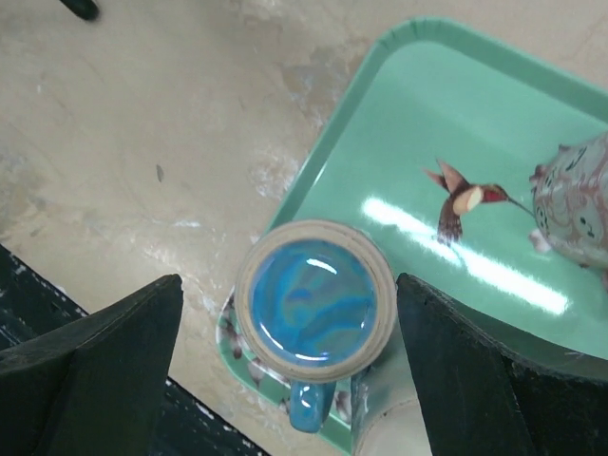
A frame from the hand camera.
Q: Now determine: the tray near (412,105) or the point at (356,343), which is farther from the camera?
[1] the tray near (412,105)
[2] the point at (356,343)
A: [1] the tray near (412,105)
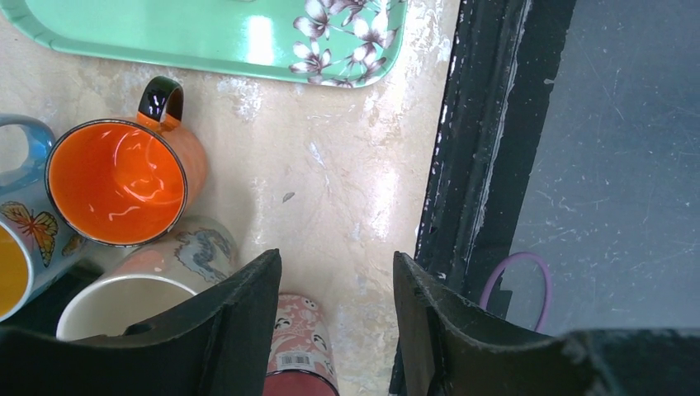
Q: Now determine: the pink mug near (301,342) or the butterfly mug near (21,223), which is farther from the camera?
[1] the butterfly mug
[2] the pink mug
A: [2] the pink mug
